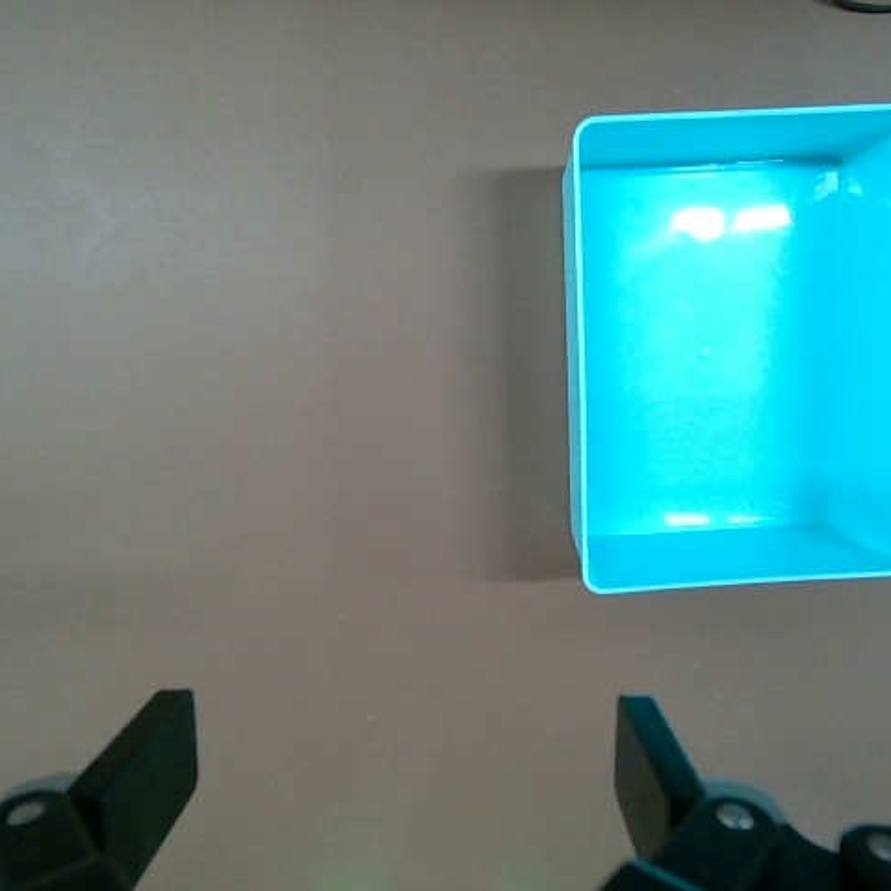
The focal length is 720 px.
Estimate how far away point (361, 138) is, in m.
0.554
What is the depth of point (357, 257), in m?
0.569
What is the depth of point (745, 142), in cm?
51.6
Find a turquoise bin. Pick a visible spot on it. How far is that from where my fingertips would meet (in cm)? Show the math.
Where the fingertips would meet: pixel (413, 709), depth ~ 16.4 cm
Turquoise bin: pixel (750, 249), depth ~ 57.8 cm
Forward = object depth - fingertip depth = 57.8 - 16.4 = 41.4 cm
Right of the fingertips ~ 24.5 cm
Down from the fingertips ~ -22.0 cm
Distance = sqrt(forward**2 + right**2 + down**2) = sqrt(41.4**2 + 24.5**2 + (-22.0)**2) = 52.9 cm
